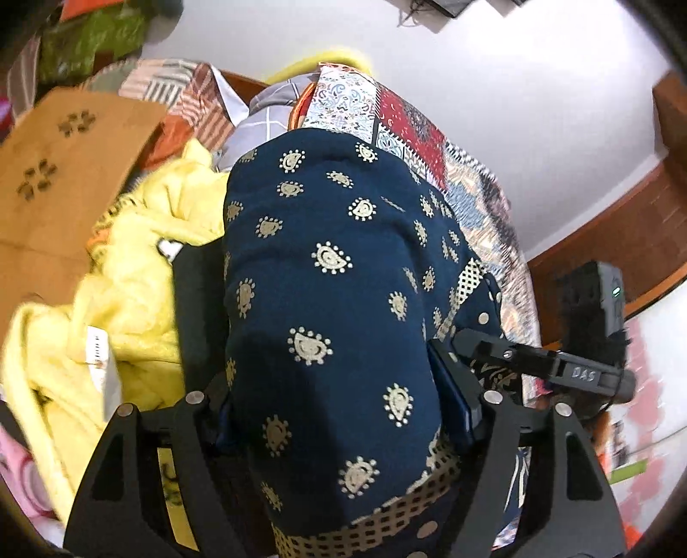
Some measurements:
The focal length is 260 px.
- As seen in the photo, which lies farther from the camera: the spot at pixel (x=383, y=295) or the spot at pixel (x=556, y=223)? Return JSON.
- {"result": "spot at pixel (x=556, y=223)"}
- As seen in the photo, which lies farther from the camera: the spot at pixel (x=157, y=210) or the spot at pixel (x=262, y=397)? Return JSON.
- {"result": "spot at pixel (x=157, y=210)"}
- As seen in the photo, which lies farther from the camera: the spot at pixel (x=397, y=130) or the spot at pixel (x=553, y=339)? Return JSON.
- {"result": "spot at pixel (x=553, y=339)"}
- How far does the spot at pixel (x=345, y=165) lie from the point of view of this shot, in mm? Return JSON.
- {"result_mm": 119}
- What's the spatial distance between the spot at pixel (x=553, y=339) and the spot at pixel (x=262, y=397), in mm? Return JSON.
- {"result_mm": 2231}
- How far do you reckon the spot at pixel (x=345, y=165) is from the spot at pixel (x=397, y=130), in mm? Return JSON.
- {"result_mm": 337}
